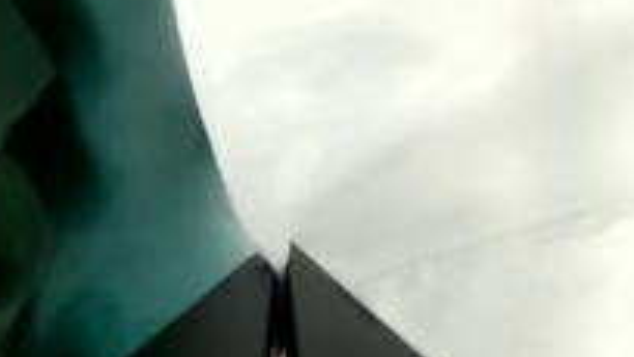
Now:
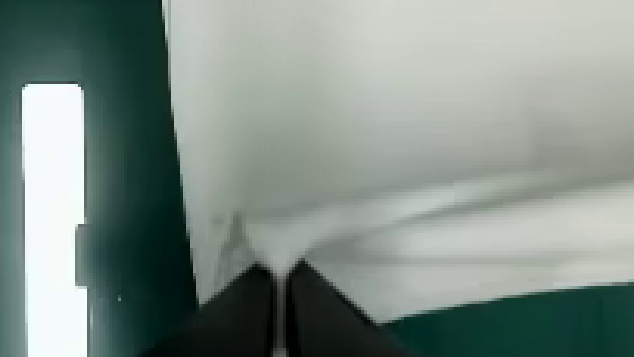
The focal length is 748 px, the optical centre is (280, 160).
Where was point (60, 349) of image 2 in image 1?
out of view
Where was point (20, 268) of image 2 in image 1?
out of view
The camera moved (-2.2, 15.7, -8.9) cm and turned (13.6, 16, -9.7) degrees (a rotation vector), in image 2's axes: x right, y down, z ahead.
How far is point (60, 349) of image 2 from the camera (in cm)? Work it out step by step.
Same point in image 1: out of view, so can't triangulate
Depth by eye: about 27.8 cm
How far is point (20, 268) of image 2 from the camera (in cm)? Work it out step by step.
Same point in image 1: out of view, so can't triangulate
Depth by eye: about 27.6 cm
